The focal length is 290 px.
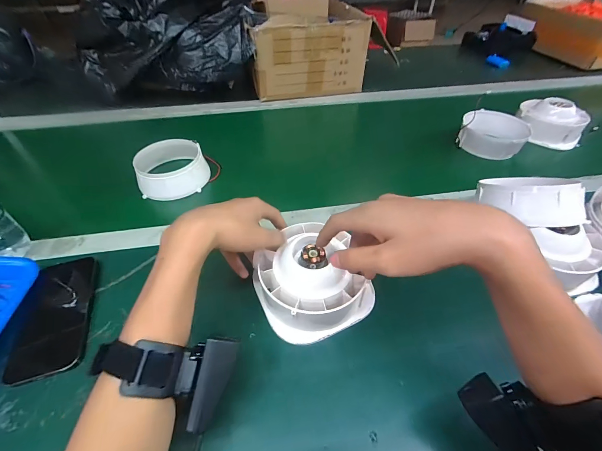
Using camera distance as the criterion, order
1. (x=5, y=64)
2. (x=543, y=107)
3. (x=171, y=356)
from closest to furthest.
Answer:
(x=171, y=356), (x=543, y=107), (x=5, y=64)

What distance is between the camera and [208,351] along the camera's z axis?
9.45 inches

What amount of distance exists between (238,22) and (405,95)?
47.0cm

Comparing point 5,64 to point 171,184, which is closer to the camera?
point 171,184

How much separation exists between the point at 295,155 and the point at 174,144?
422 millimetres

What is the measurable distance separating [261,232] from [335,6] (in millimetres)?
768

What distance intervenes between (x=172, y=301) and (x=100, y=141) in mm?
855

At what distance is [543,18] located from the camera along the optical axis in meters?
0.966

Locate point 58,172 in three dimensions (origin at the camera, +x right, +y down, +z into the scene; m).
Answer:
(-0.709, -0.154, 0.830)

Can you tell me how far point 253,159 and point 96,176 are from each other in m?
0.487

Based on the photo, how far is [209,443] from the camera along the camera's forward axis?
10.00 inches

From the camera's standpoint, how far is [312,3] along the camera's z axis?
0.750m

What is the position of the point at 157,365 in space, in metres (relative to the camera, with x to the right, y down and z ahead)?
(-0.103, 0.101, 0.208)

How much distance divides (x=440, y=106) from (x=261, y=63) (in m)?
0.472

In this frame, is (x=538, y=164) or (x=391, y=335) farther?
(x=538, y=164)

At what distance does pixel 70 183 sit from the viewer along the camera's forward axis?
2.792 feet

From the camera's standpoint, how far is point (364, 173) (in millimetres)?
909

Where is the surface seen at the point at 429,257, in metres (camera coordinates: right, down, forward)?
(0.091, 0.023, 0.205)

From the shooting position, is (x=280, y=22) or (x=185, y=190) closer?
(x=185, y=190)

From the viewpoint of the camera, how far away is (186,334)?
245mm

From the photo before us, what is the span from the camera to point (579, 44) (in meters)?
0.877

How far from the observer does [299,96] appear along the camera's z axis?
0.757m

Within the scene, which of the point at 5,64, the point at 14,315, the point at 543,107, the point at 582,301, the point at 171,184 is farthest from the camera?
the point at 5,64
